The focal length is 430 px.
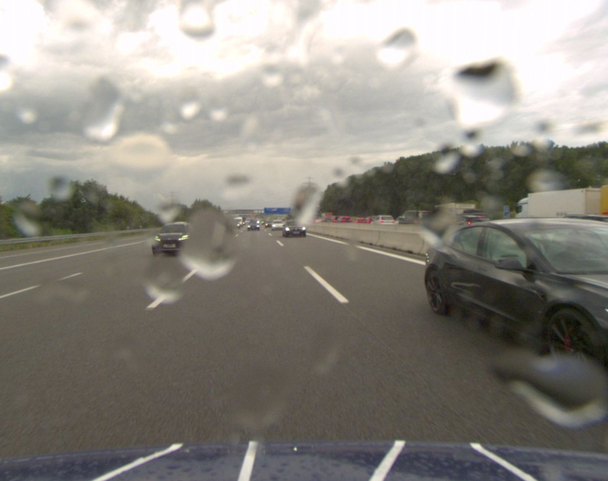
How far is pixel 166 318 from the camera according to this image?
7.38 m

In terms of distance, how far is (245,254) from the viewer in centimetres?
2046

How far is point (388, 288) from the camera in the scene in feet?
32.0

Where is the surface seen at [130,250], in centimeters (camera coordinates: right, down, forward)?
(-1056, 60, 2486)

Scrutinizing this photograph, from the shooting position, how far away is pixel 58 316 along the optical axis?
7527 millimetres

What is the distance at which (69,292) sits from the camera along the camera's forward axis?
10071 millimetres

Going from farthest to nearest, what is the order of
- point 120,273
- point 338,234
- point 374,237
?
point 338,234, point 374,237, point 120,273

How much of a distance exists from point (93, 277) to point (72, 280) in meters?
0.80

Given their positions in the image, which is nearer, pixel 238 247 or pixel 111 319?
pixel 111 319

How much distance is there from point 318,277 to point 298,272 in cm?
128

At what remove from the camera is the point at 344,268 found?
45.7 feet

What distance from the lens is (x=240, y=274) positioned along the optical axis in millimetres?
13121

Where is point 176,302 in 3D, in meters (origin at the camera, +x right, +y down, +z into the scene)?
(-2.71, 1.28, 8.78)

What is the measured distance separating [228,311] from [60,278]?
27.0 ft

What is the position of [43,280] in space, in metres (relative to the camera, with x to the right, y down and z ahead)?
(-8.10, 1.24, 12.49)

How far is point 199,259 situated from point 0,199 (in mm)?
36647

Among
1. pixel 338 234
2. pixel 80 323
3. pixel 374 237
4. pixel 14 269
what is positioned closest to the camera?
pixel 80 323

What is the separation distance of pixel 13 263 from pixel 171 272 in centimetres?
959

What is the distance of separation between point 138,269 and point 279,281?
6423 millimetres

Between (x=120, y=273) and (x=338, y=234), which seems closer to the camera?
(x=120, y=273)

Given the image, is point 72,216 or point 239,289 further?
point 72,216

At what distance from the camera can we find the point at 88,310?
26.6ft

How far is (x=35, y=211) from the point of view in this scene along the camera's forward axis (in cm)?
5099
